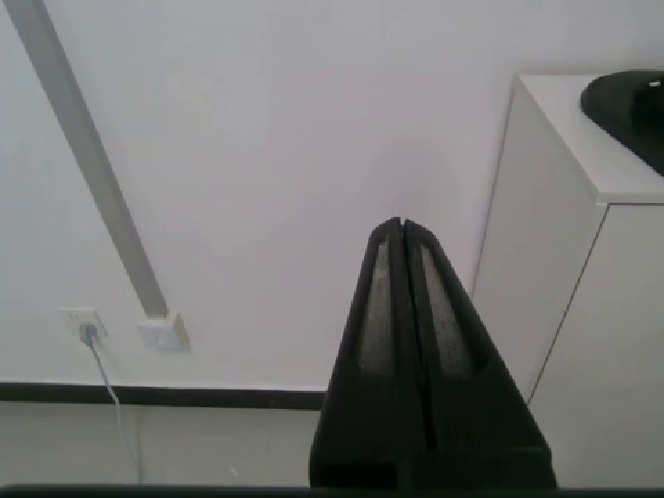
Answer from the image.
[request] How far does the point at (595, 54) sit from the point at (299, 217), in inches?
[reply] roughly 18.6 inches
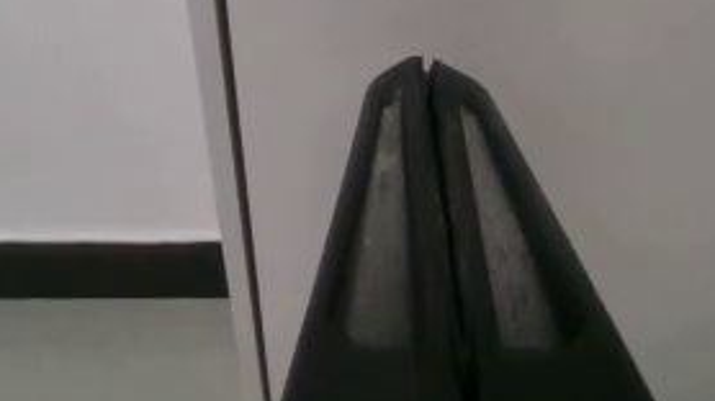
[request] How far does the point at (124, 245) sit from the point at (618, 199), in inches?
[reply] roughly 21.1 inches
